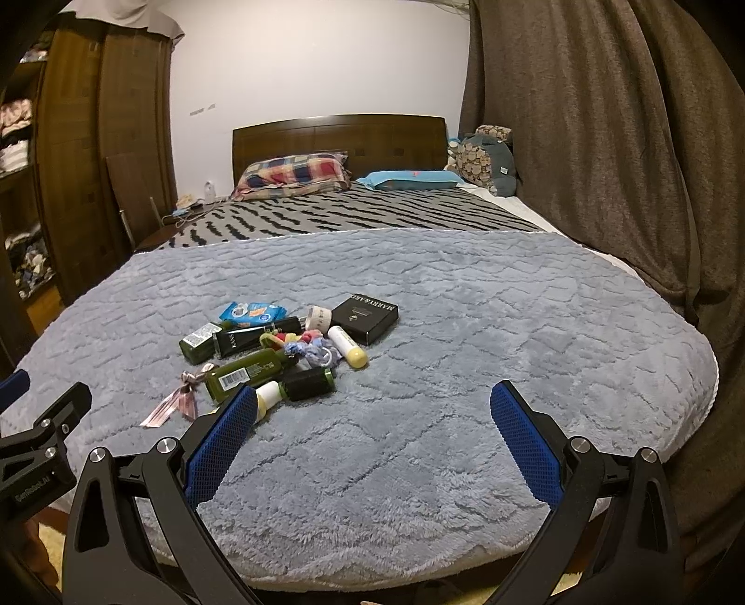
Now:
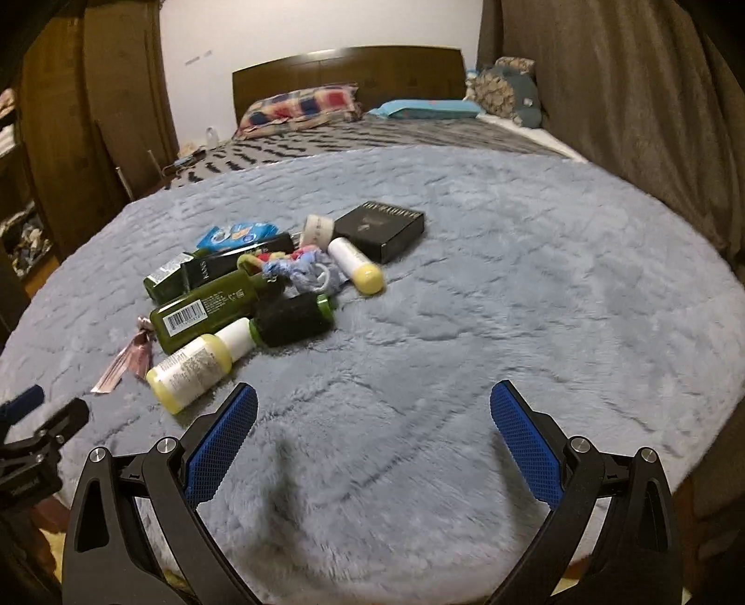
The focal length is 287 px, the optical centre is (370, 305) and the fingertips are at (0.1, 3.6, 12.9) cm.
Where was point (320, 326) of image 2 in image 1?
[326, 389]
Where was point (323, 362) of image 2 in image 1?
[329, 411]
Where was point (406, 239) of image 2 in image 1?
[384, 326]
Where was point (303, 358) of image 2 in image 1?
[315, 408]
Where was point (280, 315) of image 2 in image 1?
[300, 381]
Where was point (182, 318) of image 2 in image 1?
[232, 379]
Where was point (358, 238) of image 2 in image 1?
[350, 327]
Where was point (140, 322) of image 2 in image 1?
[185, 377]
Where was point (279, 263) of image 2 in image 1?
[297, 345]
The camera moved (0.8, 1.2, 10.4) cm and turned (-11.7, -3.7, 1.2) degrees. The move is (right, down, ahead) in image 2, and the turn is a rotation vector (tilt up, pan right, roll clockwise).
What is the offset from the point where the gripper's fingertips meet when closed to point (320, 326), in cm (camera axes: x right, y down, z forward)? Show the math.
Same point in image 1: (326, 389)
Lens distortion: small
Without the rotation = (326, 389) rotated by (11.7, 3.7, -1.2) degrees = (347, 328)
Shift in x = 347 - 320 = 27 px
Pixels from centre = 347 - 370 = -23 px
Depth = (focal length · move right - pixels from centre · move ahead) / shift = (287 · 0.8 - (-23) · 10.4) / 27 = (229.6 - (-239.2)) / 27 = 468.8 / 27 = 17.4 cm
Right of the camera = (x - centre x) · depth / focal length = (320 - 370) · 17.4 / 287 = -3.0 cm
Down from the camera = (y - centre y) · depth / focal length = (326 - 305) · 17.4 / 287 = 1.3 cm
Offset = (right, down, depth) - fingertips = (-3.0, 1.3, 17.4) - (0.1, 3.6, 12.9) = (-3.1, -2.3, 4.5) cm
Between the fingers? no
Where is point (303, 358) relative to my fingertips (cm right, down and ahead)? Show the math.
Same point in image 1: (315, 408)
Lens distortion: small
Without the rotation = (315, 408) rotated by (11.7, 3.7, -1.2) degrees = (338, 346)
Shift in x = 338 - 303 = 35 px
Pixels from centre = 338 - 370 = -32 px
Depth = (focal length · move right - pixels from centre · move ahead) / shift = (287 · 0.8 - (-32) · 10.4) / 35 = (229.6 - (-332.8)) / 35 = 562.4 / 35 = 16.1 cm
Right of the camera ≈ -3.9 cm
Down from the camera ≈ 3.1 cm
Offset = (right, down, depth) - fingertips = (-3.9, 3.1, 16.1) - (0.1, 3.6, 12.9) = (-4.0, -0.5, 3.2) cm
Between the fingers? no
